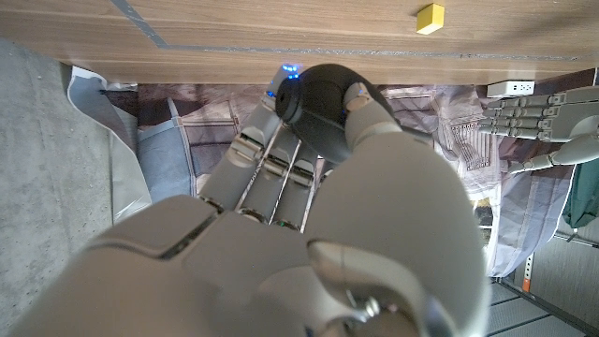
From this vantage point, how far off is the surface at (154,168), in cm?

59.1 centimeters from the camera.

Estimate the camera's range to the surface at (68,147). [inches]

It's about 17.5 inches away.

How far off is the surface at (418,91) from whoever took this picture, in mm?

788 millimeters or so.

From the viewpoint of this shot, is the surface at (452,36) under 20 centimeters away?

no

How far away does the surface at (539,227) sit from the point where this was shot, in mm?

Its depth is about 929 millimeters.

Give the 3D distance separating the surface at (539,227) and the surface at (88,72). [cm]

~165.4 centimeters

